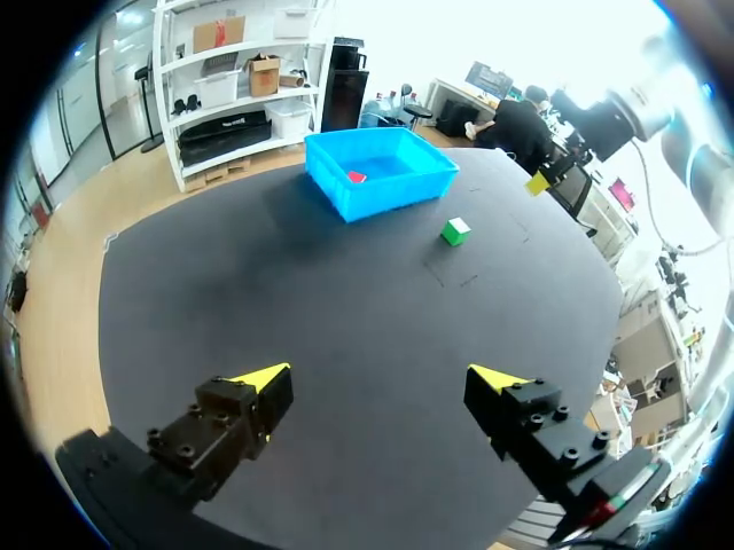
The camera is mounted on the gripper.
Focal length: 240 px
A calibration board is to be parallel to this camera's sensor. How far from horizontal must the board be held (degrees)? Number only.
35

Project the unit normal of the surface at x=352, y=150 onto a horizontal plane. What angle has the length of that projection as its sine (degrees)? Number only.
84

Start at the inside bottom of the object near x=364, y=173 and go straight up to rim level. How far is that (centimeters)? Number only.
6.6

